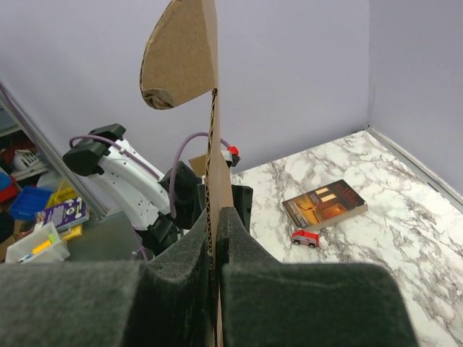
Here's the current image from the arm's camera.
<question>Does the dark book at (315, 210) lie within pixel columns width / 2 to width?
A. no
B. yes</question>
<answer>B</answer>
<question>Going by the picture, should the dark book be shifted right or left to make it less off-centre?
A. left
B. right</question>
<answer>A</answer>
